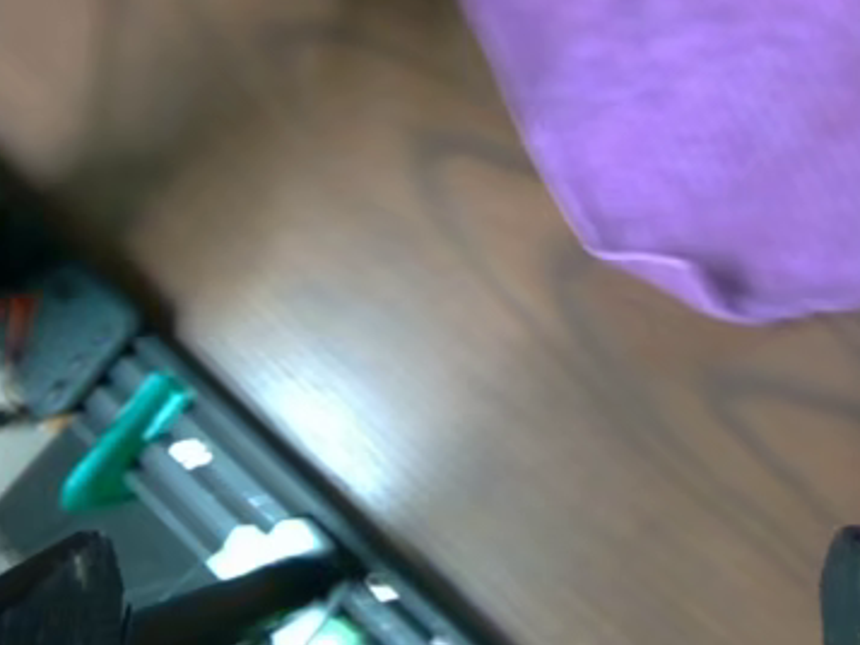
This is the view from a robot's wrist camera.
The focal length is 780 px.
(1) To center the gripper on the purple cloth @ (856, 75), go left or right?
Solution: The answer is right.
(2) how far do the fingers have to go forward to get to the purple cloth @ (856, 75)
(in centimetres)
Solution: Approximately 32.8 centimetres.
